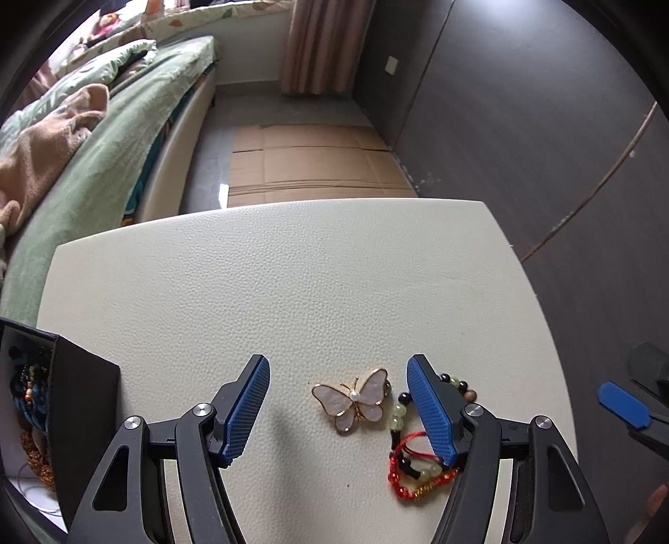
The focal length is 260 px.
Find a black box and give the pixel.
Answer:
[84, 398]

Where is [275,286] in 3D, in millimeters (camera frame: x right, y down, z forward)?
(-38, -3, 154)

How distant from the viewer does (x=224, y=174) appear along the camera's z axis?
2.624 ft

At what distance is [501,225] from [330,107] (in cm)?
113.8

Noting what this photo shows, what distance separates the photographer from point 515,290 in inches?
7.36

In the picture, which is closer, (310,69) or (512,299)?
(512,299)

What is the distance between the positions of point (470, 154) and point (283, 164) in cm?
65.1

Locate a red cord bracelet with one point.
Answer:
(406, 493)

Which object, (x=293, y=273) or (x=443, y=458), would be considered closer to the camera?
(x=443, y=458)

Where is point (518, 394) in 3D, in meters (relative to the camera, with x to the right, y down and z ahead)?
(0.135, 0.077, 0.145)

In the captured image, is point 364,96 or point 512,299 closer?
point 512,299

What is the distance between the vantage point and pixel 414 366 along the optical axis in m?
0.105

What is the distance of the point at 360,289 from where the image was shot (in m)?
0.164

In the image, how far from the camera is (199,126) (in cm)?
73.8

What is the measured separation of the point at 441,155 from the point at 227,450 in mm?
912

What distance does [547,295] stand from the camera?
0.446 m

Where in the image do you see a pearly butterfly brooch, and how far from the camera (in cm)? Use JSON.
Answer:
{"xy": [353, 400], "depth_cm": 12.8}

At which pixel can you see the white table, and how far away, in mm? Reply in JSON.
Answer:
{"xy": [293, 272], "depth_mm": 161}

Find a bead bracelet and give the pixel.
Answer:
(397, 414)

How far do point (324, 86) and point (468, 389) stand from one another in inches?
62.40

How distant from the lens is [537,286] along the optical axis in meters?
0.472

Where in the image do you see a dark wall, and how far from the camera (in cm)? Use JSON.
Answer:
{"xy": [523, 126], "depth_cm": 39.8}

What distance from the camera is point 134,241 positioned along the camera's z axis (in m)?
0.148
